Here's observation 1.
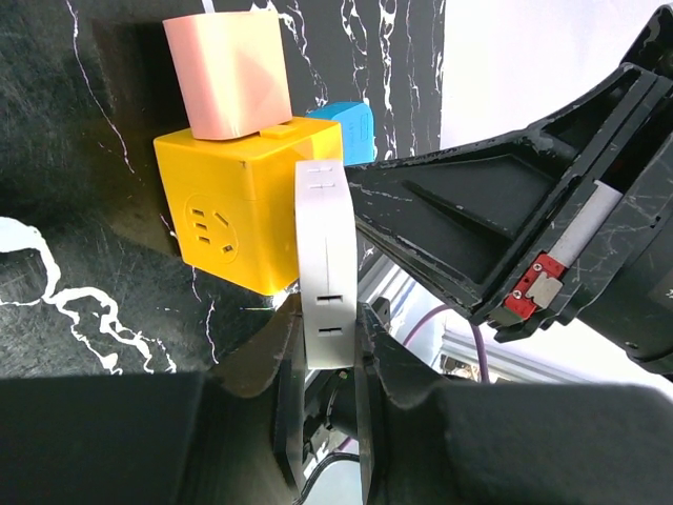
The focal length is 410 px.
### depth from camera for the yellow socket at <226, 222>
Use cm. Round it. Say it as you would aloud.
sixteen centimetres

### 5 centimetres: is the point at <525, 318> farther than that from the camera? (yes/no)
yes

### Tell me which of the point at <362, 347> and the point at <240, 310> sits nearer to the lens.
the point at <362, 347>

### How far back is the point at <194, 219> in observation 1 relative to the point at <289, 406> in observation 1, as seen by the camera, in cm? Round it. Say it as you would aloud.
eight centimetres

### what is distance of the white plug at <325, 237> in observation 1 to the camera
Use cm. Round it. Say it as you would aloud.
twelve centimetres

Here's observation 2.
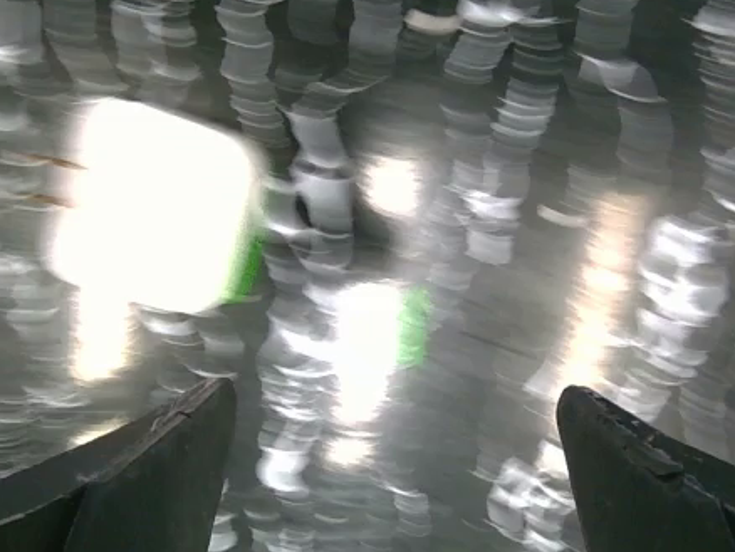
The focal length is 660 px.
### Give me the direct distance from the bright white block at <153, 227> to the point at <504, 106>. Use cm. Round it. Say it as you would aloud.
fourteen centimetres

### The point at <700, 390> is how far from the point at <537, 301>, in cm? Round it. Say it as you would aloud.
ten centimetres

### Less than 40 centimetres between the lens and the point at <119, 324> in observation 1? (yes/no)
yes

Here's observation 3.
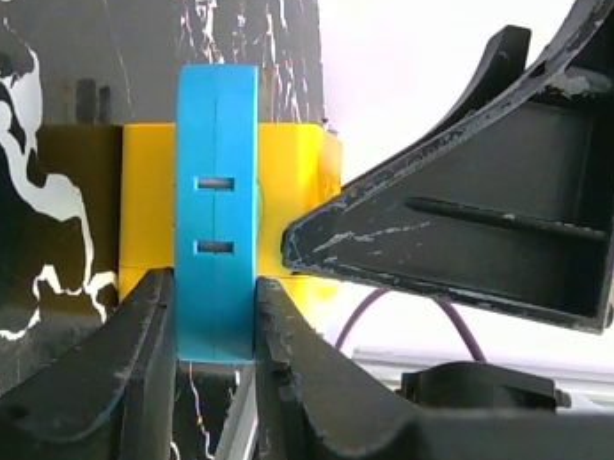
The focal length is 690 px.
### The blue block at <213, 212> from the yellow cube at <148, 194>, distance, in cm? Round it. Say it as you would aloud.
seven centimetres

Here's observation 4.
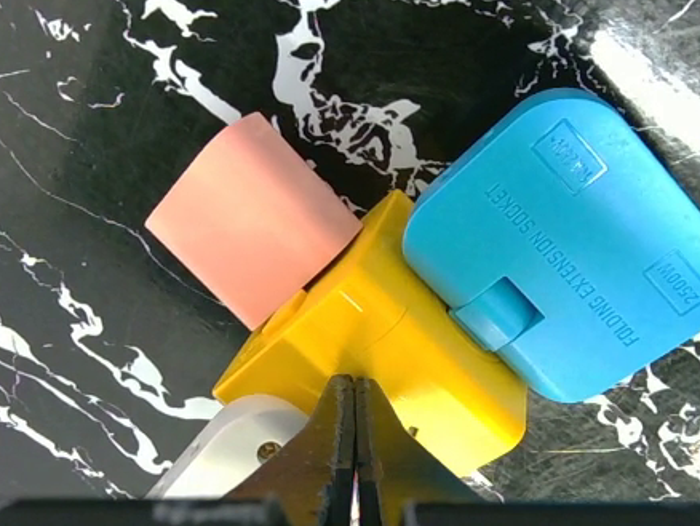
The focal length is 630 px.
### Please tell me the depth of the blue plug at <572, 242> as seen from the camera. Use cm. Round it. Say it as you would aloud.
thirteen centimetres

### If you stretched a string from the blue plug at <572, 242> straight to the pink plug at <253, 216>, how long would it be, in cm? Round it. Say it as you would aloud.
eight centimetres

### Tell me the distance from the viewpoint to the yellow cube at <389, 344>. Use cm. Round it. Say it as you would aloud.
fourteen centimetres

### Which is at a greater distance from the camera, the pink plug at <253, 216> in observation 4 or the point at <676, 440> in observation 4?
the point at <676, 440> in observation 4

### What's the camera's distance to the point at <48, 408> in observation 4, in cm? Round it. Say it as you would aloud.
twenty-seven centimetres

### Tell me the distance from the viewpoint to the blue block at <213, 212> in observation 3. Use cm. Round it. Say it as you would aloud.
fourteen centimetres

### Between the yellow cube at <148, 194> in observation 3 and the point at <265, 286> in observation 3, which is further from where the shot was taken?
the yellow cube at <148, 194> in observation 3

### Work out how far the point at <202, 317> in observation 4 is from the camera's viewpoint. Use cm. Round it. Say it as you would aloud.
twenty-three centimetres

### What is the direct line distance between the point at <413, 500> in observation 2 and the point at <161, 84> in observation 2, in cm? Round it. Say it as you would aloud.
twenty centimetres

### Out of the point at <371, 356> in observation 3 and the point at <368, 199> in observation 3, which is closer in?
the point at <368, 199> in observation 3

